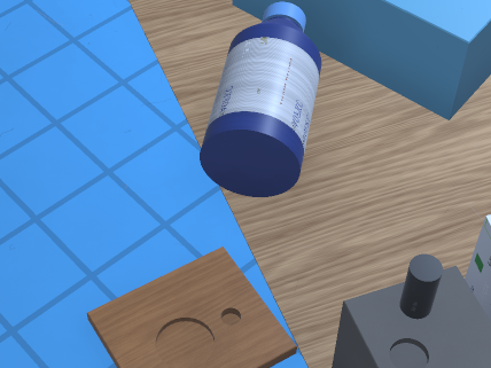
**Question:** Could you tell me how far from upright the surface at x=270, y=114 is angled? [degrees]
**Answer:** 73

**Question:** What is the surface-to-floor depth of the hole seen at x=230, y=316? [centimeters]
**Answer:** 0.6

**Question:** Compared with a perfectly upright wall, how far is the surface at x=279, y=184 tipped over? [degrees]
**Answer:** 0

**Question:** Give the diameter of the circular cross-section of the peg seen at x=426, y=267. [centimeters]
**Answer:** 1.6

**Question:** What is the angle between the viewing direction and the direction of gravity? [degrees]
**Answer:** 39

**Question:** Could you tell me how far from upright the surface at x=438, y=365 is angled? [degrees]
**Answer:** 90

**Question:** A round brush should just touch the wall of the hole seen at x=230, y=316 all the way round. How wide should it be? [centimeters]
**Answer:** 1.2

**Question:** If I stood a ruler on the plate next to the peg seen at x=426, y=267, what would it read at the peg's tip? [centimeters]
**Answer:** 3.4

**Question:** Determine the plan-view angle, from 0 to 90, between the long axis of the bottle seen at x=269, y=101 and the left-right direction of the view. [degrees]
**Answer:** 79

